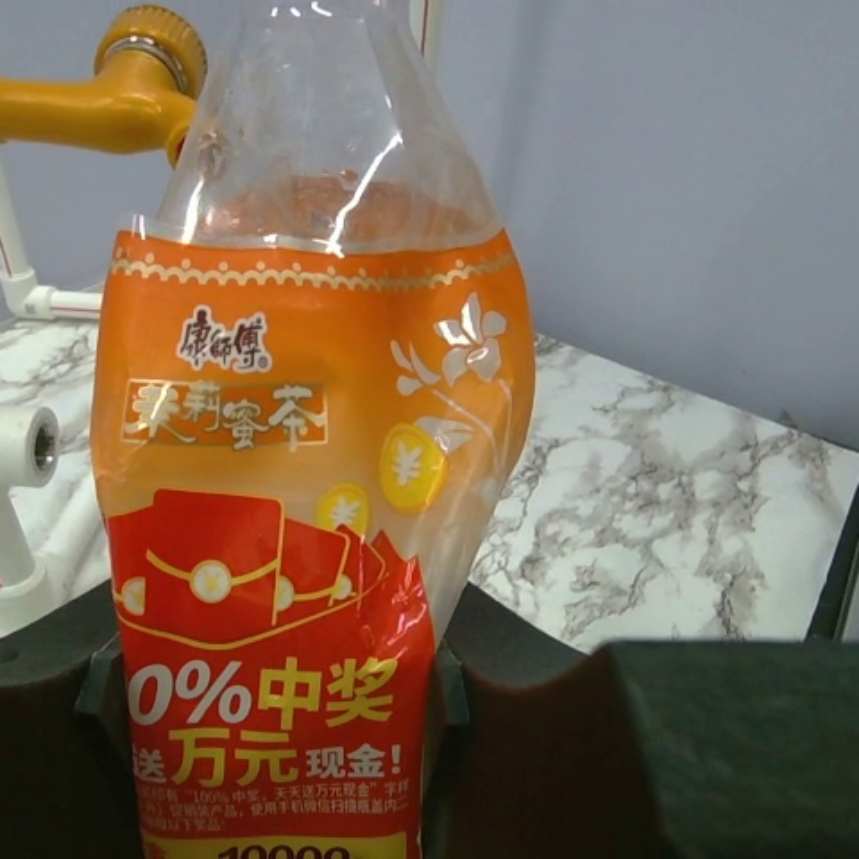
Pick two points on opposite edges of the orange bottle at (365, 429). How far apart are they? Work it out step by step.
Physical span ≈ 5.2 cm
Edge pixels: (92, 429), (528, 429)
Span in pixels = 528 - 92 = 436 px
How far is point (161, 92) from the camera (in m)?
0.228
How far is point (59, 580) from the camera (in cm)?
41.2
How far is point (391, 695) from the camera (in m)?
0.077
